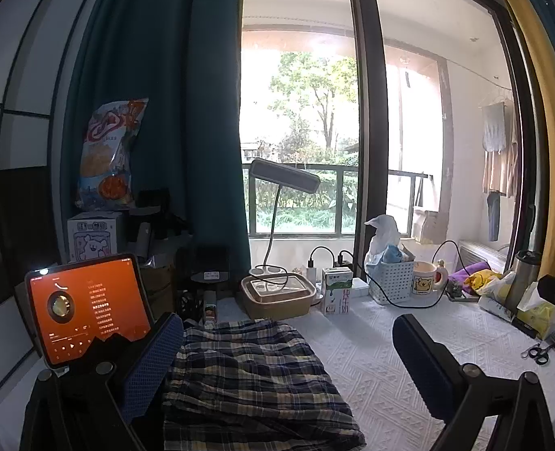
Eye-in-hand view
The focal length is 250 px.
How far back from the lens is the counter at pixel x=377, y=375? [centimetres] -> 33.6 cm or so.
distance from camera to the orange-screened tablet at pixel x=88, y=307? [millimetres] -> Roughly 328 mm.
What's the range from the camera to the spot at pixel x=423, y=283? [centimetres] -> About 56.8 cm from the camera.
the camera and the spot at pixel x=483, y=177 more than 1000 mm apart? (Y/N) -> Y
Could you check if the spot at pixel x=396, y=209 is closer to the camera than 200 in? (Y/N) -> Y
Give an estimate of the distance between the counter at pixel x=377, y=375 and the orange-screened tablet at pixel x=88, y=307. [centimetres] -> Estimated: 51.6 cm.
